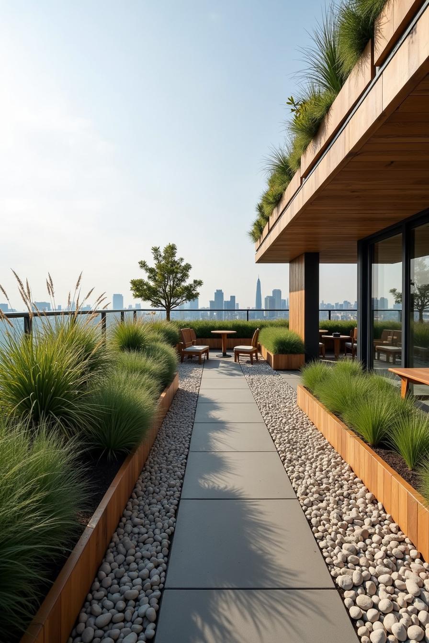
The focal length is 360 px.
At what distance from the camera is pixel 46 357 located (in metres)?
2.58

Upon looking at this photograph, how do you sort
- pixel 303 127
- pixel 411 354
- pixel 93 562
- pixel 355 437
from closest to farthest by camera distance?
pixel 93 562, pixel 355 437, pixel 303 127, pixel 411 354

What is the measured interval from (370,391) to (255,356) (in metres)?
6.19

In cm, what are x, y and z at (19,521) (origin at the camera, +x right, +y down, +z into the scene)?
(-71, 72, 132)

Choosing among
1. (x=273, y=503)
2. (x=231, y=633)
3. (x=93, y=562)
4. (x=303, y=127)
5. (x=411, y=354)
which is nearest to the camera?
(x=231, y=633)

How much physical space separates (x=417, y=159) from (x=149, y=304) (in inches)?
416

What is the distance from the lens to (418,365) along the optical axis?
4.93 meters

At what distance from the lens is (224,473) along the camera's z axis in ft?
10.3

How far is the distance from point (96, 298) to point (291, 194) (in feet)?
11.1

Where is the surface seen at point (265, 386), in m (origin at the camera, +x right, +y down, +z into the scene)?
(0.94, 1.20, 6.69)

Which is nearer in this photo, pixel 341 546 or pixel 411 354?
pixel 341 546

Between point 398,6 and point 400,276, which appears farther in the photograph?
point 400,276

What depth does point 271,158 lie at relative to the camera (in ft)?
21.4

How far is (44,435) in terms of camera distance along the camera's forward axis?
1.96m

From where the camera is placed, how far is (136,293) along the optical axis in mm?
12297

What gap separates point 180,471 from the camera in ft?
10.4

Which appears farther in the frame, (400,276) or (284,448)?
(400,276)

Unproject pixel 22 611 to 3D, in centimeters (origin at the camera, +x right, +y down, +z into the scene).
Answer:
(-63, 94, 118)

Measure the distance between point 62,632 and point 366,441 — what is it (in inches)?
99.3

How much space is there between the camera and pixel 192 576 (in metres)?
1.87

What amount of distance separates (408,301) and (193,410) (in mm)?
3415

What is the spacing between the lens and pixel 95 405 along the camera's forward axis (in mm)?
2678

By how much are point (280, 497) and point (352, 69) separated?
3.33 metres
